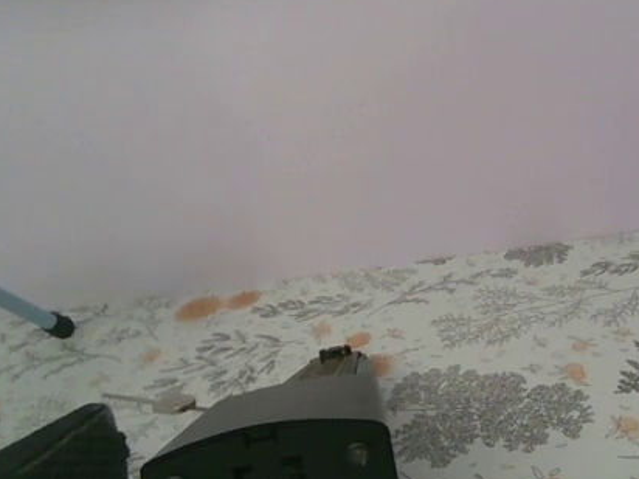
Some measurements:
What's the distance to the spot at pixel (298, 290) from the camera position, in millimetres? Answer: Approximately 601 millimetres.
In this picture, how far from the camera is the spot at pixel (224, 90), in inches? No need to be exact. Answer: 22 inches.
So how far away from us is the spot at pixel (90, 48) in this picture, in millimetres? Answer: The camera is 559 millimetres from the spot at pixel (90, 48).
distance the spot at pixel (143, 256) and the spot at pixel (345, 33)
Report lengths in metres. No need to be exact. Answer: Estimated: 0.28 metres.
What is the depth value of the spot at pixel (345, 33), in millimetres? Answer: I'd estimate 514 millimetres.
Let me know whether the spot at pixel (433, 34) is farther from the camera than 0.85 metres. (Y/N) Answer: N.
